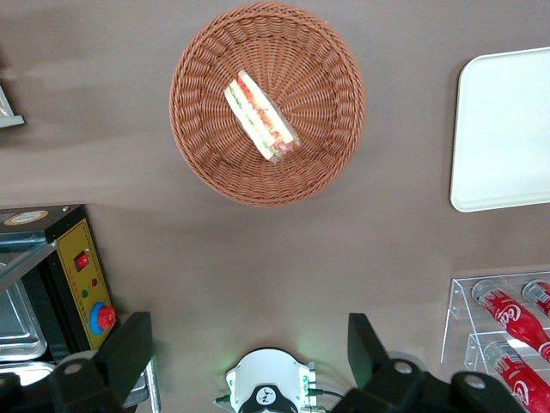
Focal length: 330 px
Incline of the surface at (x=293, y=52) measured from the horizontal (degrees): 7
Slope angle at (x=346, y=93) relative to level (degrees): 63
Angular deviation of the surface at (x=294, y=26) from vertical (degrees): 22
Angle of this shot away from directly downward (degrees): 21
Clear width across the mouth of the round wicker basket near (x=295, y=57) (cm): 27
